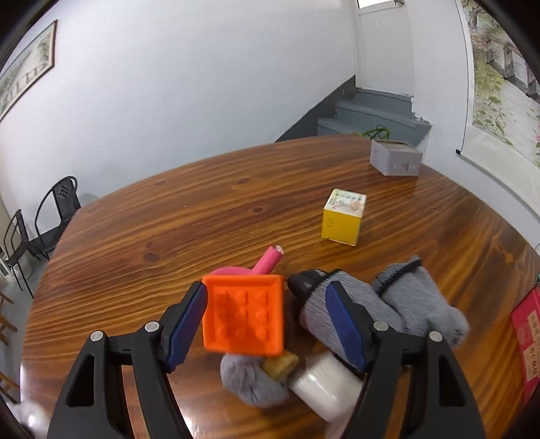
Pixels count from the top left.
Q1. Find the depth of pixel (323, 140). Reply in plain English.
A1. The distance between the lens and pixel (323, 140) is 0.573 m.

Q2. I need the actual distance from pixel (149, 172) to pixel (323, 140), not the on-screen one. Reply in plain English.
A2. Straight-line distance, pixel (149, 172) to pixel (323, 140): 1.519 m.

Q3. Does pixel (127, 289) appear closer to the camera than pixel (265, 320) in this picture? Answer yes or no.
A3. No

